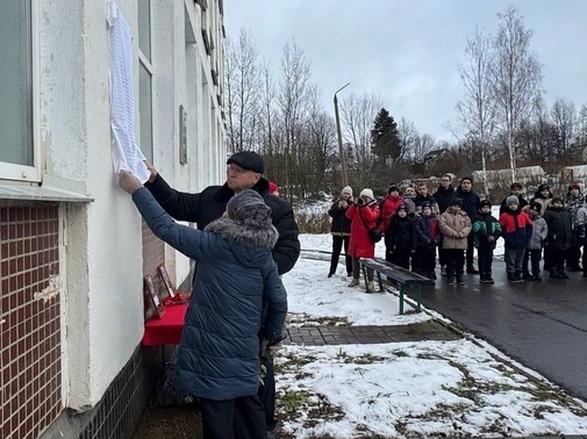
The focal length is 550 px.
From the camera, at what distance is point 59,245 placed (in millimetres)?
2411

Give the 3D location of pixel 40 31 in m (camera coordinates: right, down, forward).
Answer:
(-1.17, -0.87, 2.40)

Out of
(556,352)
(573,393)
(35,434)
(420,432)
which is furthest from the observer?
(556,352)

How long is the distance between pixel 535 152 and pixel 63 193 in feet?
200

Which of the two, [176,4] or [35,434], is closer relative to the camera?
[35,434]

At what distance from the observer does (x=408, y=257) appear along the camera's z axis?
10.2 metres

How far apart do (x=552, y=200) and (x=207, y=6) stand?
777cm

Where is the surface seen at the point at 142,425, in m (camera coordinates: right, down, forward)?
(-1.07, 1.45, 3.84)

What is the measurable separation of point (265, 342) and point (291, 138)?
28.9 m

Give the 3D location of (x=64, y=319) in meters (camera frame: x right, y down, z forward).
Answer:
(-1.06, 0.46, 2.47)

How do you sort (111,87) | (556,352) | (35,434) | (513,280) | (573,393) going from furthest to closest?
1. (513,280)
2. (556,352)
3. (573,393)
4. (111,87)
5. (35,434)

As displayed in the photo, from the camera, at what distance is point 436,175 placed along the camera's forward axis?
53.2m

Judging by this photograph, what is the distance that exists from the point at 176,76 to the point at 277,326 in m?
2.99

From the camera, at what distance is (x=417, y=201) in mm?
10917

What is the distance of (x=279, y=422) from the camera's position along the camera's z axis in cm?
410

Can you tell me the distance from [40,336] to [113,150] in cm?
122

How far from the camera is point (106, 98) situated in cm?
283

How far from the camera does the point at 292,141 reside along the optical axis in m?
31.8

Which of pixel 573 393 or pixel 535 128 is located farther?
pixel 535 128

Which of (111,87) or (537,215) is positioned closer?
(111,87)

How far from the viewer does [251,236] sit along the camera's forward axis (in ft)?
9.32

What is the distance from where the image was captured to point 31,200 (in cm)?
193

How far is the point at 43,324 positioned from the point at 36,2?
1.44 m
